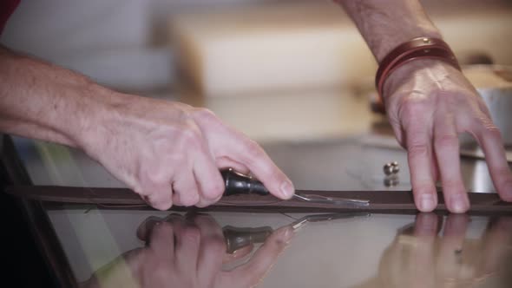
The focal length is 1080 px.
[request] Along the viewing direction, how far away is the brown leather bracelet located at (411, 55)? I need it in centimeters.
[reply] Roughly 95.9 centimeters
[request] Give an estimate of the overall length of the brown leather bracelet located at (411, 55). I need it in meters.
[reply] Roughly 0.067 meters
